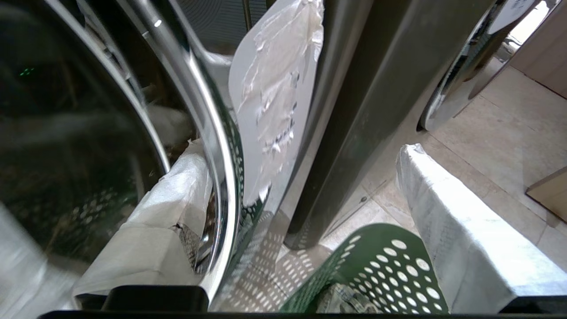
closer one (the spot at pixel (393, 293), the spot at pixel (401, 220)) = the spot at pixel (393, 293)
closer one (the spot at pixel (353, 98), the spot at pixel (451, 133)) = the spot at pixel (353, 98)
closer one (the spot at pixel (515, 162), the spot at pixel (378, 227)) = the spot at pixel (378, 227)
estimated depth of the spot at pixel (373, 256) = 468 mm
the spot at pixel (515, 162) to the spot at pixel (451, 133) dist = 231 mm
